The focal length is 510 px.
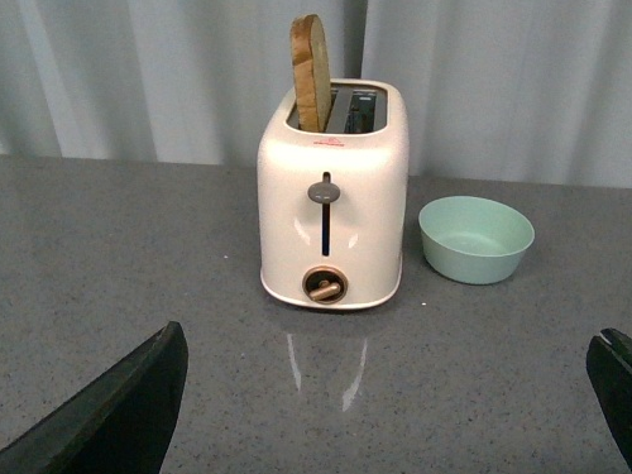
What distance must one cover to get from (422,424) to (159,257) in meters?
0.338

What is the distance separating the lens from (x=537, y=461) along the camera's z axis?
1.112ft

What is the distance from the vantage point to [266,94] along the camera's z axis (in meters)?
0.691

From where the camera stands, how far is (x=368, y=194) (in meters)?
0.398

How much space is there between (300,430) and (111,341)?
0.192m

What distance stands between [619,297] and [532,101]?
29.9 centimetres

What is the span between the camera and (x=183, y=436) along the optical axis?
363 millimetres

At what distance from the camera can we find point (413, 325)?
0.462m

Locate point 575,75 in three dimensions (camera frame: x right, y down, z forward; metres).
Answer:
(0.338, -0.211, 0.638)

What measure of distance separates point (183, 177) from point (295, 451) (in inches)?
19.40

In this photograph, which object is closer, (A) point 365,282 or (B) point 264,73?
(A) point 365,282

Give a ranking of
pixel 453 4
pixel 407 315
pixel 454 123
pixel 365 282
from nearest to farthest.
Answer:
1. pixel 365 282
2. pixel 407 315
3. pixel 453 4
4. pixel 454 123

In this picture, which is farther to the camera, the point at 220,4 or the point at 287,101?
the point at 220,4

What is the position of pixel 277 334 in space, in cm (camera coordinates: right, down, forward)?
(-3.4, 8.7, 45.4)

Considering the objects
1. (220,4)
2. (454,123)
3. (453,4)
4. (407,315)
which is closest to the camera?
(407,315)

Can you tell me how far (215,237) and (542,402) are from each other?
38.8cm

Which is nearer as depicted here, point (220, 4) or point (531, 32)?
point (531, 32)

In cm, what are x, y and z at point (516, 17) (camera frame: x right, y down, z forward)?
(24.6, -27.0, 60.4)

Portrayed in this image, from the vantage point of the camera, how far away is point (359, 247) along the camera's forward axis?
42.0 centimetres

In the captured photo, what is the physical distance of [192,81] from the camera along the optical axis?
0.694 m

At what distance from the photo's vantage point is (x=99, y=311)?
1.588 ft

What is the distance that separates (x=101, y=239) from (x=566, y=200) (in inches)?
23.99

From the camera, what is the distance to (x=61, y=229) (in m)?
0.619
